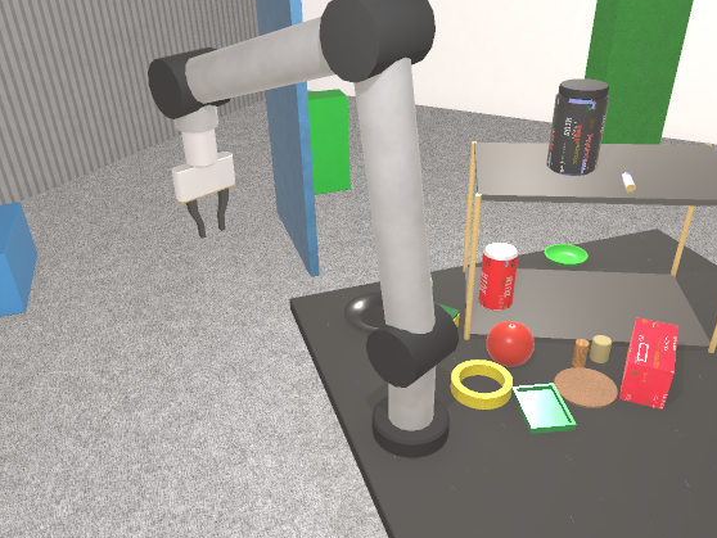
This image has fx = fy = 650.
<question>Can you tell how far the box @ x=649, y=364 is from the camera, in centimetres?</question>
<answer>Somewhere near 103.1 cm.</answer>
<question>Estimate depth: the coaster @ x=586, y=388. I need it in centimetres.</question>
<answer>The camera is 109.5 cm from the coaster @ x=586, y=388.</answer>
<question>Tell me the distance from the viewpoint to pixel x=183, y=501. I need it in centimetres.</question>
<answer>Close to 179.8 cm.</answer>
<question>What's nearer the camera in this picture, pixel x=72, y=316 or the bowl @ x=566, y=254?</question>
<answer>The bowl @ x=566, y=254, by the look of it.</answer>
